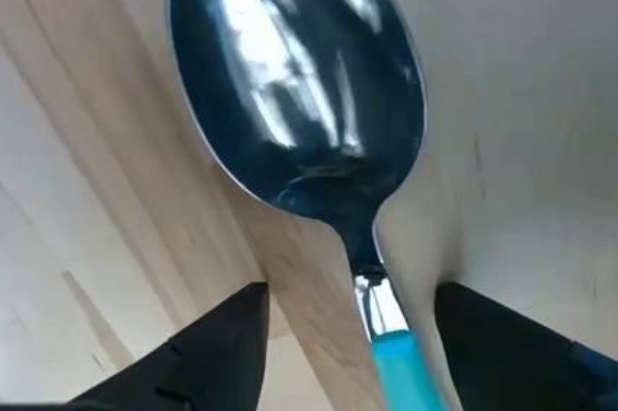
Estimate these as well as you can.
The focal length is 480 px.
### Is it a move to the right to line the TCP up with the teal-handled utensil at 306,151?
no

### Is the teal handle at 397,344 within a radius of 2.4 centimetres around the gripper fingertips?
yes

